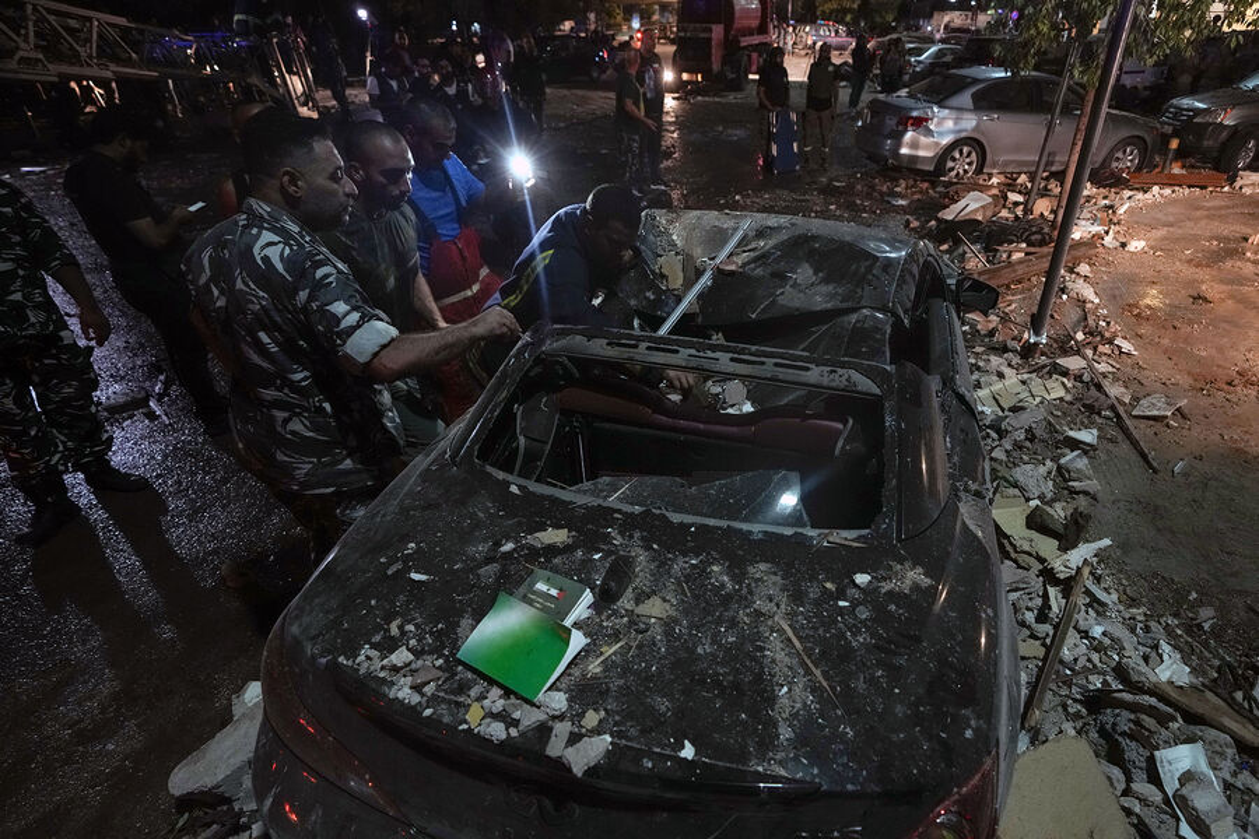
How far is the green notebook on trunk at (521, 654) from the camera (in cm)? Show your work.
Endpoints: (477, 624), (563, 672)
True size: about 22.7 cm
Size in the image = sqrt((563 - 477)^2 + (672 - 624)^2) = 98 px
Focal length: about 620 px
Depth = focal length * true size / size in the image = 620 * 22.7 / 98 = 143.6 cm
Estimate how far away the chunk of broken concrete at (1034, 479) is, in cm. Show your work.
Endpoints: (1010, 474), (1053, 474)
True size: about 23.9 cm
Size in the image = 1053 - 1010 = 43 px
Depth = focal length * true size / size in the image = 620 * 23.9 / 43 = 344.6 cm
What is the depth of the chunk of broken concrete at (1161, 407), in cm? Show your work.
Endpoints: (1130, 414), (1185, 401)
True size: about 38.9 cm
Size in the image = sqrt((1185 - 1130)^2 + (414 - 401)^2) = 57 px
Depth = focal length * true size / size in the image = 620 * 38.9 / 57 = 423.1 cm
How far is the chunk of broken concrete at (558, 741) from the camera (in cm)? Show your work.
Endpoints: (565, 721), (552, 757)
True size: about 8.0 cm
Size in the image = sqrt((565 - 552)^2 + (757 - 721)^2) = 38 px
Depth = focal length * true size / size in the image = 620 * 8.0 / 38 = 130.5 cm
